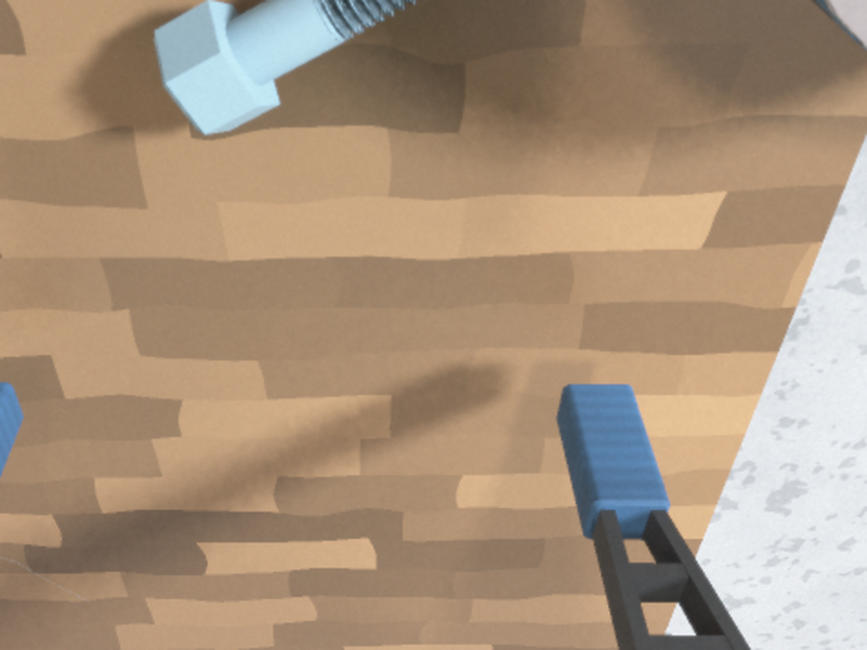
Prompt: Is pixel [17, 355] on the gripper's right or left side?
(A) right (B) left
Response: (B) left

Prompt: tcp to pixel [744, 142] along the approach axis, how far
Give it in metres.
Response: 0.013 metres

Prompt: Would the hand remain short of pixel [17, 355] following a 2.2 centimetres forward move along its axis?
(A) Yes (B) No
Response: (B) No

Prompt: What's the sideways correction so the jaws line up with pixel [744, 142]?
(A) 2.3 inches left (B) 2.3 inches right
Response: (B) 2.3 inches right

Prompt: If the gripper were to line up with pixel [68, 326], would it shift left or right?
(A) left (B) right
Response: (A) left

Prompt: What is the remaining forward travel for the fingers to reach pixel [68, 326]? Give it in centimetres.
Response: 1.1 centimetres

